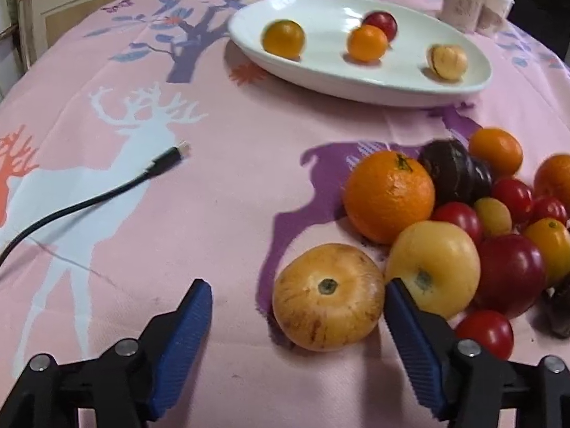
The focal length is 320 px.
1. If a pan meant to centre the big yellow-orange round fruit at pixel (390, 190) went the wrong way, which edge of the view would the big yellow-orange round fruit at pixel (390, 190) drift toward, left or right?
right
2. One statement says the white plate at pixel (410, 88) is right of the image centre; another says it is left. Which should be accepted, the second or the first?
the first
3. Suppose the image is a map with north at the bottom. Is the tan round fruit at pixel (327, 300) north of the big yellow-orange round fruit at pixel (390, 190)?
yes
